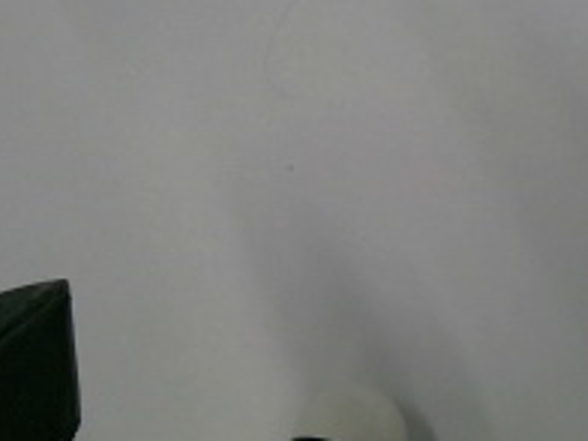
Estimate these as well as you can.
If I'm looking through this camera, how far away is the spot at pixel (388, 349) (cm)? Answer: 16.8
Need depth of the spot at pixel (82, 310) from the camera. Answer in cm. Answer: 18.8
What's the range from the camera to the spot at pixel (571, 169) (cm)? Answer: 17.5
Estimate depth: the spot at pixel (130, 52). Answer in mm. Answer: 215
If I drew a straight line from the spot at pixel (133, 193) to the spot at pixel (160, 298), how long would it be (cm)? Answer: 3.4
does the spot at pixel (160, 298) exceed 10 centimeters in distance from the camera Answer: Yes
